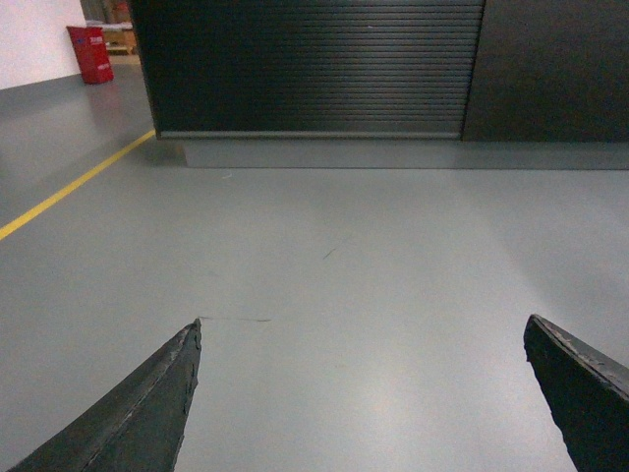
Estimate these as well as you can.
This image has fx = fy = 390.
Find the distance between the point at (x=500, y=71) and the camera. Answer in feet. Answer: Judging by eye, the point at (x=500, y=71) is 5.0 ft from the camera.
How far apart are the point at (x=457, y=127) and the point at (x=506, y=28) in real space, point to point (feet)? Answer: A straight line from the point at (x=457, y=127) to the point at (x=506, y=28) would be 1.3 ft long.
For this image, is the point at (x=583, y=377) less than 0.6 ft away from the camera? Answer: Yes
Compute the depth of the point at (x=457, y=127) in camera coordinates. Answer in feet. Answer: Looking through the camera, the point at (x=457, y=127) is about 5.4 ft away.
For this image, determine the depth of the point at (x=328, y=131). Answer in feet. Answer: From where the picture was taken, the point at (x=328, y=131) is about 5.4 ft away.
